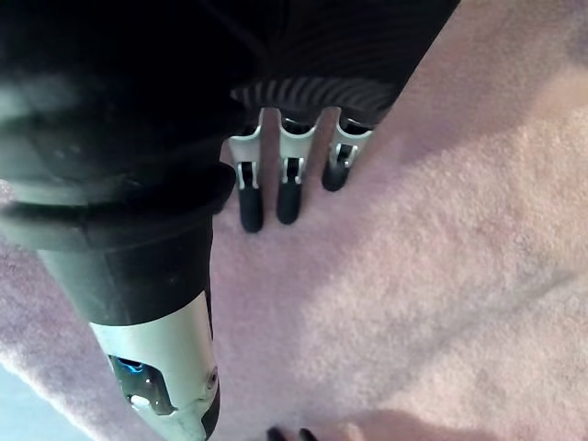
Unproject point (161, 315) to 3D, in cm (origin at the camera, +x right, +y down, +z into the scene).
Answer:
(-3.4, 2.3, 7.5)

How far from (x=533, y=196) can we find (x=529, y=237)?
0.028 m

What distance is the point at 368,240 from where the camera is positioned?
0.193m

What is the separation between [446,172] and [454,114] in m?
0.034

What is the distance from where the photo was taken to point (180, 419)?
9.8 centimetres

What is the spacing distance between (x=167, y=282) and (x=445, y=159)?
0.176 meters

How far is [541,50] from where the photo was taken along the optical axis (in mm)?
143

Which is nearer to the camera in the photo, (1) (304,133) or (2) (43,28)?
(2) (43,28)

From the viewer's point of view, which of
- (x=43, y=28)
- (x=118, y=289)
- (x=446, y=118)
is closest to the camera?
(x=43, y=28)

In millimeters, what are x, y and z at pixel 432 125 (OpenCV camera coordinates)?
(86, -64, 166)

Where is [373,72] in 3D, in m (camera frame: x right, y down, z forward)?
(0.021, -0.039, 0.068)

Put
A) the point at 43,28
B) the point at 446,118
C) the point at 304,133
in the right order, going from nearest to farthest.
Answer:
the point at 43,28, the point at 304,133, the point at 446,118

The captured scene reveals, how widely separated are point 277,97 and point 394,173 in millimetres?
129

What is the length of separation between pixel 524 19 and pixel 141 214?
0.196 m

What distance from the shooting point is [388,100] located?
0.086m

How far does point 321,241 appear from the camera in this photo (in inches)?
7.63

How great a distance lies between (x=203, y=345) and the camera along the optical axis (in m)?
0.090

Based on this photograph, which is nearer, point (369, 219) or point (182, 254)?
point (182, 254)

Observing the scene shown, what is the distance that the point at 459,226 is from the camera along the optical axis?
18.7 centimetres

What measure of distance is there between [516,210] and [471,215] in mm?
29

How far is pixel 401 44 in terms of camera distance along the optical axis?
61 millimetres

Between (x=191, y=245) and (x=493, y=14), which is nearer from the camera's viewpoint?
(x=191, y=245)

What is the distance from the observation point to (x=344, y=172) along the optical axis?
0.162 m
